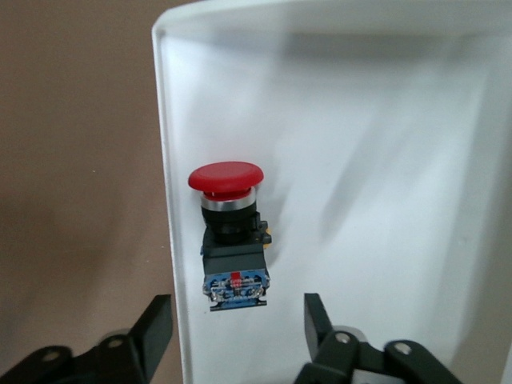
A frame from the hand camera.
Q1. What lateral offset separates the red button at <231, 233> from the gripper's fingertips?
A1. left: 0.9cm

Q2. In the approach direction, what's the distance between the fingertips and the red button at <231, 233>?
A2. 8.1cm

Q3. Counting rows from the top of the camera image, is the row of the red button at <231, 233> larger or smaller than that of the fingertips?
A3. smaller

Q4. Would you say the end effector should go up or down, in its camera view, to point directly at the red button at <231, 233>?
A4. up

